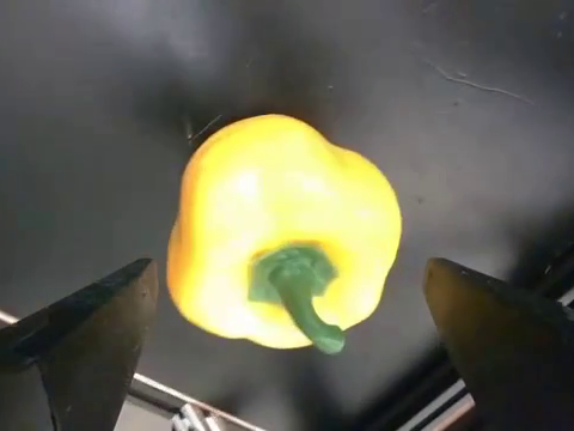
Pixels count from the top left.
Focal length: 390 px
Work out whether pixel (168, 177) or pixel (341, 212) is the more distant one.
pixel (168, 177)

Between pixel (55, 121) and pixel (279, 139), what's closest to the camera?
pixel (279, 139)

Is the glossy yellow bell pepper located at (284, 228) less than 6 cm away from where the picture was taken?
no

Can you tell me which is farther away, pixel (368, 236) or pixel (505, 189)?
pixel (505, 189)

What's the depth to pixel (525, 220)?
about 20.1 cm

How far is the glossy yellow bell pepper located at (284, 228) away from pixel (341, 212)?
about 1.7 cm

